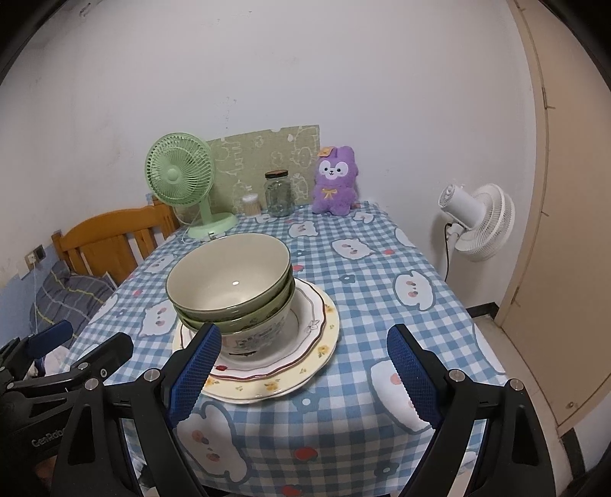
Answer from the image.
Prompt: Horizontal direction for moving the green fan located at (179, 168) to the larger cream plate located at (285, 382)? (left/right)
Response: right

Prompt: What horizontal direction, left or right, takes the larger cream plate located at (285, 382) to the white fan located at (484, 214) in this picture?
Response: right

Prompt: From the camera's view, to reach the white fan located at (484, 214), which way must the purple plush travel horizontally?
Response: right

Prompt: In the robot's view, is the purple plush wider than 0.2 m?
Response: no

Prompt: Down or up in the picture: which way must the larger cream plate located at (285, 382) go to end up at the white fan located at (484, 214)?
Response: up

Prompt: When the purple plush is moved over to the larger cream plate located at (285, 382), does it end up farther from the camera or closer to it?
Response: closer

